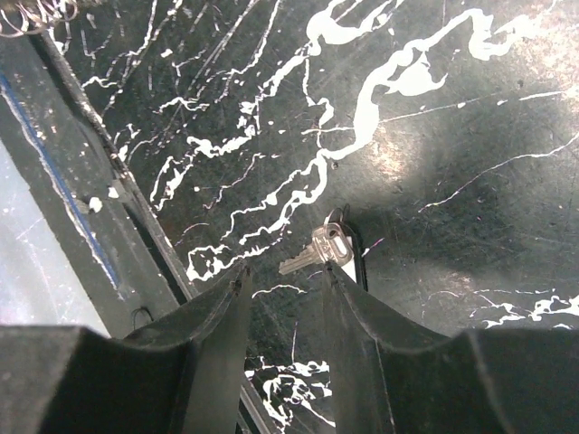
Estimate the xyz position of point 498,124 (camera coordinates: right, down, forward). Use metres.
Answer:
(0.084, -0.039, 0.142)

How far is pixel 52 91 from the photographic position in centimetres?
30.3

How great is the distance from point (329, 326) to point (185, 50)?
0.183m

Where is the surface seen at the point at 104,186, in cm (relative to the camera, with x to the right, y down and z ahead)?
(-15.7, -2.9, 29.9)

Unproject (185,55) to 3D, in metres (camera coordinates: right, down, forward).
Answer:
(-0.064, -0.100, 0.214)

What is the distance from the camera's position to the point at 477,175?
151 millimetres

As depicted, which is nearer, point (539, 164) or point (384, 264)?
point (539, 164)

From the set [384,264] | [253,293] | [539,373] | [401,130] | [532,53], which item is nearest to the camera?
[539,373]

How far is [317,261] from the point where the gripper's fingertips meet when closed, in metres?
0.054

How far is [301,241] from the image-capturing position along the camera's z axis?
8.09 inches

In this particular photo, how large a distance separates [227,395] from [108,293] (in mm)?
286

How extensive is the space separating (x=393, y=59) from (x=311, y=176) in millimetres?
69

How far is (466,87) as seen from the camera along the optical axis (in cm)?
14.4

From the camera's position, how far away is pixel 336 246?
0.623ft

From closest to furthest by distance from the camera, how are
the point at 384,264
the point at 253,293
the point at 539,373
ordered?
the point at 539,373
the point at 384,264
the point at 253,293

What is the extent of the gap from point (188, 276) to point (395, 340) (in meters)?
0.220

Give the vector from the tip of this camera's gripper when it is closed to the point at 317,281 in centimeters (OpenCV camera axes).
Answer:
(1.7, 1.6, 5.8)

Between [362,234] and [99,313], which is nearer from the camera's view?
[362,234]

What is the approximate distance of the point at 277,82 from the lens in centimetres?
18.7

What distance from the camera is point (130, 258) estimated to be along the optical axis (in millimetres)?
304

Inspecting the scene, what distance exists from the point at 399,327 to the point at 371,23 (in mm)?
136

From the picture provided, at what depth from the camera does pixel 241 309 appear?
0.115 meters

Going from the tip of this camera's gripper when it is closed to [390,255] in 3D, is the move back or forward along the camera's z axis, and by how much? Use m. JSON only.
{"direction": "forward", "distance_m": 0.031}

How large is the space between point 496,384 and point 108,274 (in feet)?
1.134

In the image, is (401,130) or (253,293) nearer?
(401,130)

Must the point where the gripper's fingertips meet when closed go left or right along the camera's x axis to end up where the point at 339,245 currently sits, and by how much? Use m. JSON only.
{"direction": "right", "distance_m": 0.028}

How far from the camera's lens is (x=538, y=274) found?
0.486ft
